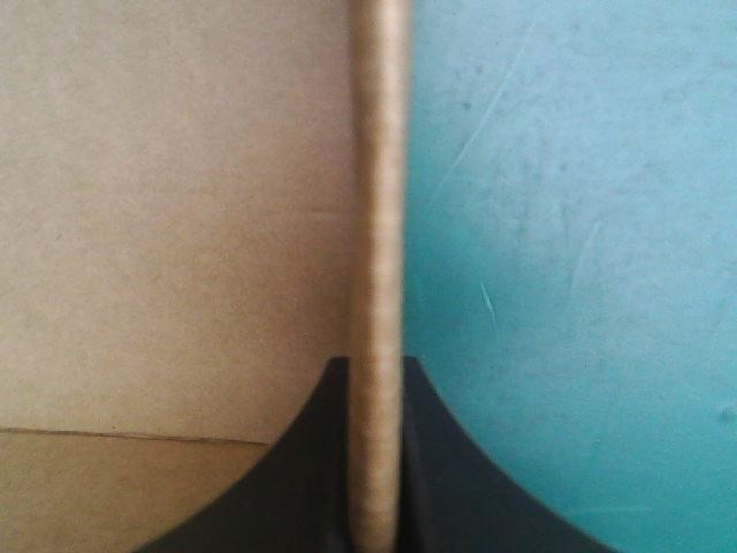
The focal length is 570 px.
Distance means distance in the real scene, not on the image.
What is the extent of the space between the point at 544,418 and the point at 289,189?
0.099 metres

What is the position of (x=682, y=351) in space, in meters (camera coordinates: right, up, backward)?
(0.087, -0.028, -0.159)

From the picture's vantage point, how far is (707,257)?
0.154m

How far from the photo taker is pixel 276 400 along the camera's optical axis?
170 mm

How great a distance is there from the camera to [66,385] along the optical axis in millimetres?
174

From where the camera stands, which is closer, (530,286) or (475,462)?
(475,462)

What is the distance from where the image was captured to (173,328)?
0.168m

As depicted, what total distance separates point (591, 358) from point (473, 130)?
72mm

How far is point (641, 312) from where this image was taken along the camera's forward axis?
158mm

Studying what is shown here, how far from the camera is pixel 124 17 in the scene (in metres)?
0.153

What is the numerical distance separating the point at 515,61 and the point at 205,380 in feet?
0.412

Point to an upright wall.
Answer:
(380,207)

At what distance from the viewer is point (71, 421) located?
0.176 metres

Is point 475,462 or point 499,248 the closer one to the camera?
point 475,462

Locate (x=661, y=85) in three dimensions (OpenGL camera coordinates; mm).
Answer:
(75, 42, -147)

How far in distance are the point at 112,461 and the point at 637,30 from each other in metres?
0.185

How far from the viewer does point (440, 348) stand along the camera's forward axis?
0.539 ft

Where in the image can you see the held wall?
(378, 254)
